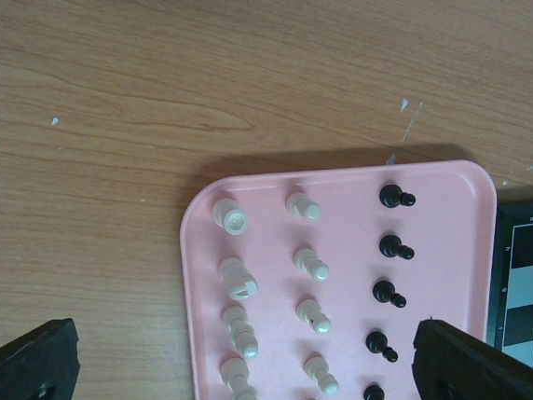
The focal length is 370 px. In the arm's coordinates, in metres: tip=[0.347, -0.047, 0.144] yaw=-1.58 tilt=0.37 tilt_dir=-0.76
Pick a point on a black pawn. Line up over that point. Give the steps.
Black pawn: at (390, 245)
Where the gripper would land: (191, 235)
Gap right in the picture ≈ 0.134 m
Gap up in the picture ≈ -0.014 m
Picture right, in the arm's axes = (cos(yaw), sin(yaw)) = (cos(-1.58), sin(-1.58)) = (-0.009, -1.000)
Picture up, in the arm's axes = (-sin(yaw), cos(yaw)) = (1.000, -0.009)
Move = gap right × picture right + gap up × picture up = 0.134 × (-0.009, -1.000) + (-0.014) × (1.000, -0.009) = (-0.015, -0.134) m
Target = tip + move = (0.347, -0.047) + (-0.015, -0.134) = (0.332, -0.181) m
Distance to move = √((-0.015)² + (-0.134)²) = 0.135 m
Lined up before the move (within 0.02 m)? 0.135 ≥ 0.02, so no
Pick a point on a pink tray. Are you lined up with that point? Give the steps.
Pink tray: at (448, 225)
Where the gripper would land: (191, 235)
Gap right in the picture ≈ 0.184 m
Gap up in the picture ≈ -0.003 m
Picture right, in the arm's axes = (cos(yaw), sin(yaw)) = (cos(-1.58), sin(-1.58)) = (-0.009, -1.000)
Picture up, in the arm's axes = (-sin(yaw), cos(yaw)) = (1.000, -0.009)
Move = gap right × picture right + gap up × picture up = 0.184 × (-0.009, -1.000) + (-0.003) × (1.000, -0.009) = (-0.005, -0.184) m
Target = tip + move = (0.347, -0.047) + (-0.005, -0.184) = (0.342, -0.231) m
Distance to move = √((-0.005)² + (-0.184)²) = 0.184 m
Lined up (within 0.02 m)? 0.184 ≥ 0.02, so no
